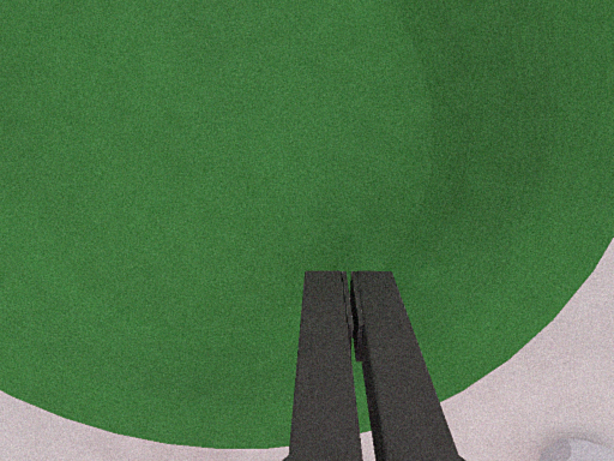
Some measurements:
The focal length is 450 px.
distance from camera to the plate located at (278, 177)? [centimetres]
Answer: 10 cm
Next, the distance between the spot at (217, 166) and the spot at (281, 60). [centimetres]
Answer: 3 cm
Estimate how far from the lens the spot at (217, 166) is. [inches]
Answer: 4 in
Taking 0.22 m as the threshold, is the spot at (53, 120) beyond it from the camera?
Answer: no
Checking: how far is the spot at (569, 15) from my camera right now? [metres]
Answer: 0.08 m
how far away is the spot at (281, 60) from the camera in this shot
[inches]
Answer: 4 in
